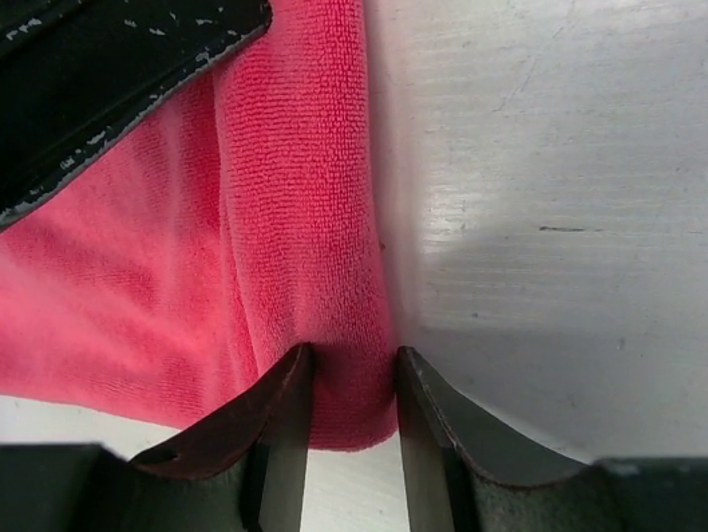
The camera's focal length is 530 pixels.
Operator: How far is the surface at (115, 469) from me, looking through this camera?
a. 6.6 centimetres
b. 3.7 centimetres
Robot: b. 3.7 centimetres
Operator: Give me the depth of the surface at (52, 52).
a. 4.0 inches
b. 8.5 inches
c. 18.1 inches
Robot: a. 4.0 inches
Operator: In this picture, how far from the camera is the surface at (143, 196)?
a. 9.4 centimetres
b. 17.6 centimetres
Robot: b. 17.6 centimetres
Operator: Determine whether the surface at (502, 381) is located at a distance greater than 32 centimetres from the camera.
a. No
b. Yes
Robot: a. No
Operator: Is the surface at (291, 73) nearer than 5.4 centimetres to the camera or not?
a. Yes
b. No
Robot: b. No
